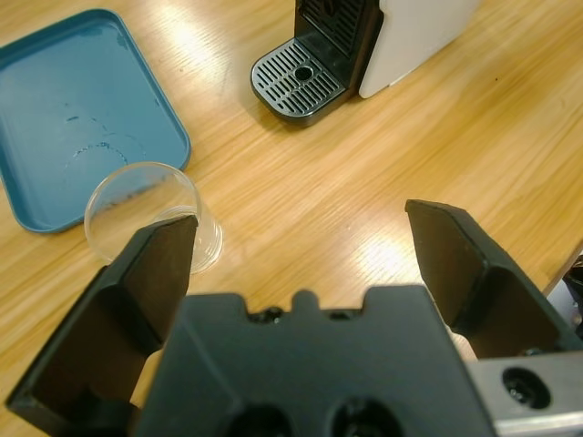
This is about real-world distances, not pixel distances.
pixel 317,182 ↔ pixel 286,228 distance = 5.9 cm.
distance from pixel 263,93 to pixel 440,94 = 20.8 cm.
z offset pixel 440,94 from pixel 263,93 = 4.7 cm.
